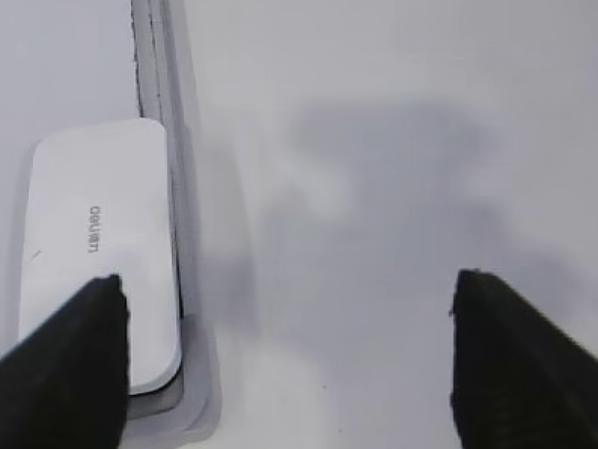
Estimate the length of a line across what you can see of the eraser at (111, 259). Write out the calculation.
Physical size: about 6.2 cm
Endpoints: (21, 265), (173, 255)
Size in pixels = sqrt((173 - 21)^2 + (265 - 255)^2) = 152 px
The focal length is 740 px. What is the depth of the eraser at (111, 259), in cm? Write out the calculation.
Depth = focal length * physical size / size in pixels = 740 * 6.2 / 152 = 30.2 cm
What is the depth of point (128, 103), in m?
0.397
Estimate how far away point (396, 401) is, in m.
0.310
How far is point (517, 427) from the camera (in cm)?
9.4
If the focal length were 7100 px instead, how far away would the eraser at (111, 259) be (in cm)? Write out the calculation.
Depth = focal length * physical size / size in pixels = 7100 * 6.2 / 152 = 289.6 cm
